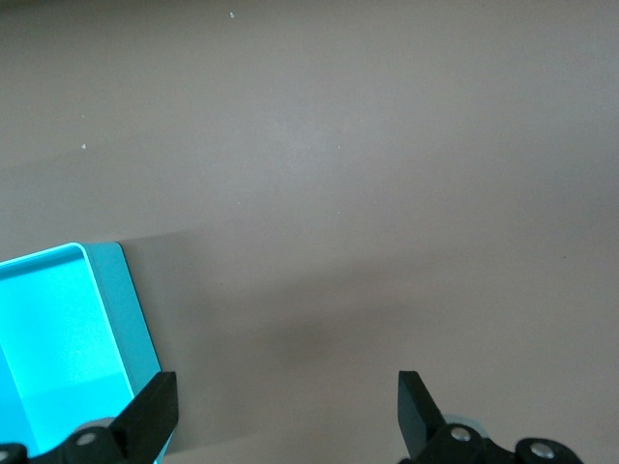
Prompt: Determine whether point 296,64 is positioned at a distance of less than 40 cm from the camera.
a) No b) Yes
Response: a

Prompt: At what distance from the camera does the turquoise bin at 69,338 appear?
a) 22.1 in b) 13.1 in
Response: a

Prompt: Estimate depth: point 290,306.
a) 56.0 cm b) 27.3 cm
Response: a

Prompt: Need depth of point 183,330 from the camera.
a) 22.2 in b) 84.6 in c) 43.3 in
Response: a

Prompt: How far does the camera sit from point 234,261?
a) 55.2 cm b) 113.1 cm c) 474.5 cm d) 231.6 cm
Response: a

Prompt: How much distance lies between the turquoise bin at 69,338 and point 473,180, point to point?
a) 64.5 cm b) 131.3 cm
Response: a

